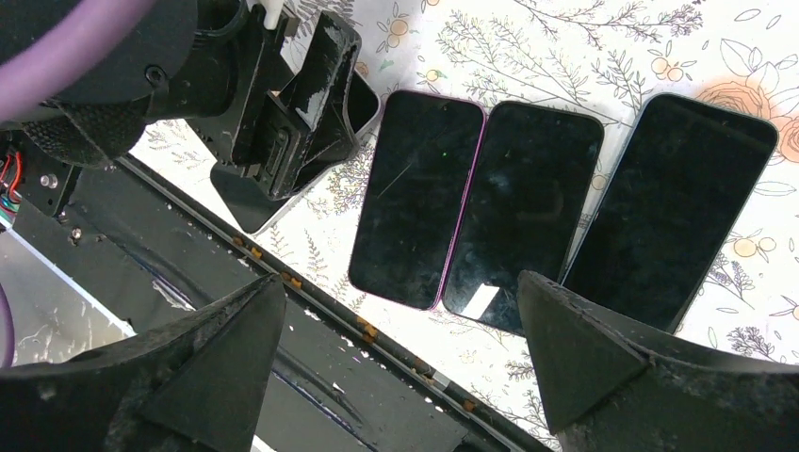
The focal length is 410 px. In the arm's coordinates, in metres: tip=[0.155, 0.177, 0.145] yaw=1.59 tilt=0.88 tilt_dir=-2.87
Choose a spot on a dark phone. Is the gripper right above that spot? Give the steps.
Dark phone: pixel (542, 141)
Spot straight below the gripper: (460, 250)
Error right in the image ≈ 0.051 m
Error up in the image ≈ 0.070 m
Image right, in the arm's axes = (cos(yaw), sin(yaw)) = (cos(1.59), sin(1.59)) = (-0.019, 1.000)
Image up, in the arm's axes = (-sin(yaw), cos(yaw)) = (-1.000, -0.019)
Move = error right × image right + error up × image up = 0.051 × (-0.019, 1.000) + 0.070 × (-1.000, -0.019) = (-0.071, 0.050) m
Target = tip + move = (0.155, 0.177) + (-0.071, 0.050) = (0.084, 0.227) m
Length of the move = √((-0.071)² + 0.050²) = 0.087 m
Lined up (within 0.02 m)? 0.087 ≥ 0.02, so no
